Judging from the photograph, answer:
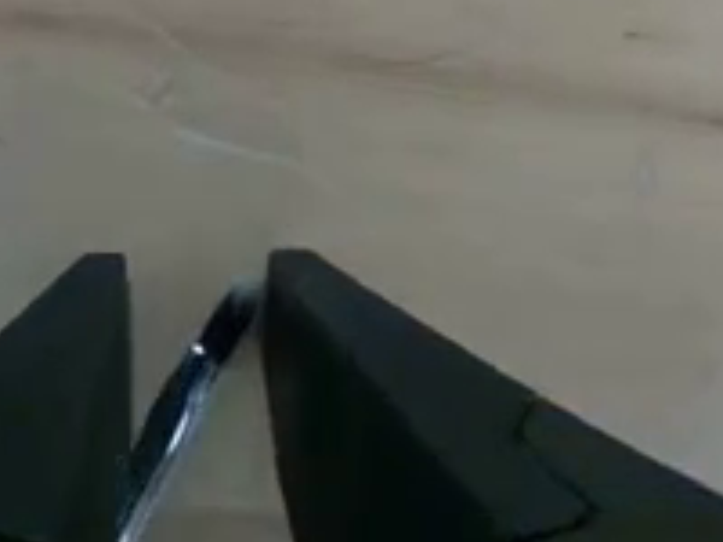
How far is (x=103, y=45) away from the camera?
9.4cm

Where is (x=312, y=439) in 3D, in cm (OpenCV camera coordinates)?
(-0.4, 1.3, 9.3)

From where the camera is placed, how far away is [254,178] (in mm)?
99

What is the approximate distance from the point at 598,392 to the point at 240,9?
4.5 cm

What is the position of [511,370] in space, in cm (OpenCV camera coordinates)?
(1.2, 0.8, 10.6)

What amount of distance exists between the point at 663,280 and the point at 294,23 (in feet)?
0.126

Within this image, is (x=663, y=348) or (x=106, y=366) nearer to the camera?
(x=106, y=366)

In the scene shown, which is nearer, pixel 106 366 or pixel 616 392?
pixel 106 366

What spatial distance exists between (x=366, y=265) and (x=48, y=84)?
0.101 feet

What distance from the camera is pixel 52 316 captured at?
0.087 meters

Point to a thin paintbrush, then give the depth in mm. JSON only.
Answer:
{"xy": [182, 420], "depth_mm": 100}

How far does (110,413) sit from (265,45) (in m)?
0.035

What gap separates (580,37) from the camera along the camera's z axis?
0.104m

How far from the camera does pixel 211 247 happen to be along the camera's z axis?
0.099 m

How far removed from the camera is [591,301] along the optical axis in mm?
107

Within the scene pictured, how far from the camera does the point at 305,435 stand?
9.5cm

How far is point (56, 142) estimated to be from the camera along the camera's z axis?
0.311ft

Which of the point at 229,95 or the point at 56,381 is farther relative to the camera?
the point at 229,95
